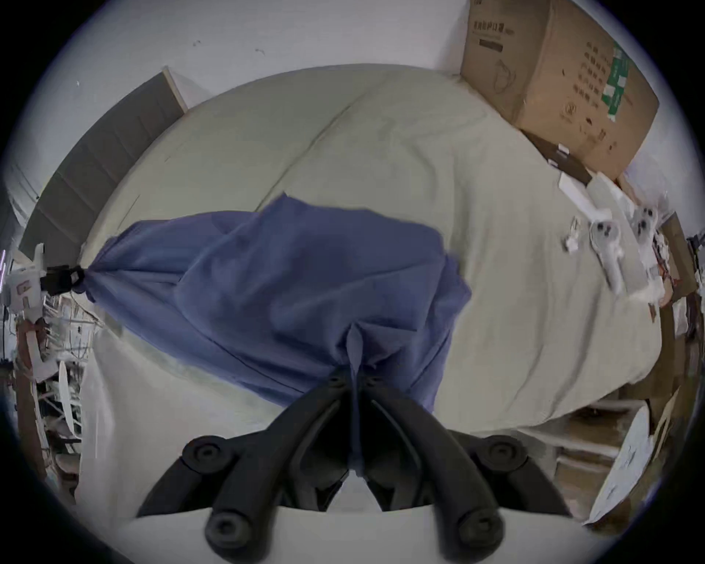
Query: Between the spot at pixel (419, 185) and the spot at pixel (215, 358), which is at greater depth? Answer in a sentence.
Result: Between the spot at pixel (419, 185) and the spot at pixel (215, 358), the one lying at greater depth is the spot at pixel (419, 185).
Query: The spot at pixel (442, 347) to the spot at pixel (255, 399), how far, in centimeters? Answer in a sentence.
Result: The distance separating the spot at pixel (442, 347) and the spot at pixel (255, 399) is roughly 16.3 centimeters.
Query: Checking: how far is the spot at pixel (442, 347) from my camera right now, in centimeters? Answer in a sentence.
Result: Relative to the camera, the spot at pixel (442, 347) sits at a depth of 15.0 centimeters.
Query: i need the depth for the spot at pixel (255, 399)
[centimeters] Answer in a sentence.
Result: The distance from the camera to the spot at pixel (255, 399) is 15.0 centimeters.
